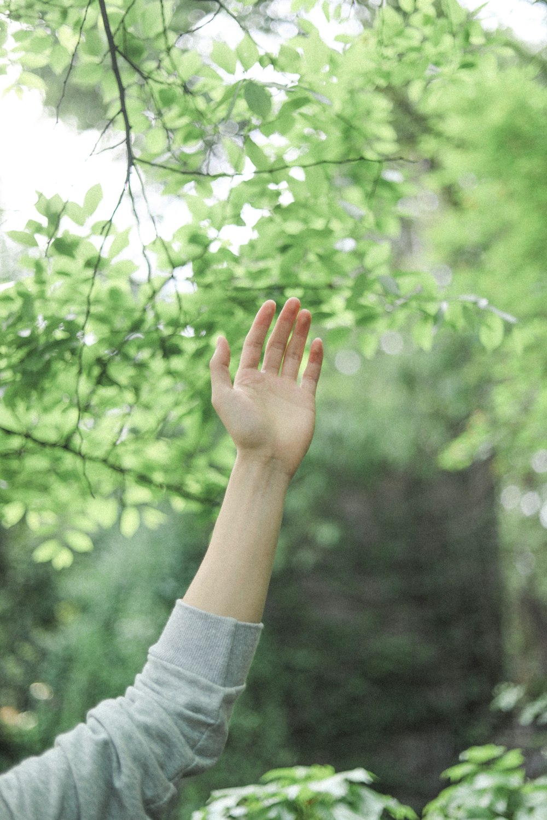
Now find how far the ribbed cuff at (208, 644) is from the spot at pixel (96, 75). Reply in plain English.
I'd say 88.6 cm.
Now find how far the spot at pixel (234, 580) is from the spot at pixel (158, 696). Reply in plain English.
I'd say 13.9 cm.
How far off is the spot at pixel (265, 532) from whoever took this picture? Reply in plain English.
The camera is 90.3 cm from the spot at pixel (265, 532).
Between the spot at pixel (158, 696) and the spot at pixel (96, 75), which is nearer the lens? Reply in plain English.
the spot at pixel (158, 696)
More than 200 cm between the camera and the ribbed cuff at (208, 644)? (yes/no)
No.
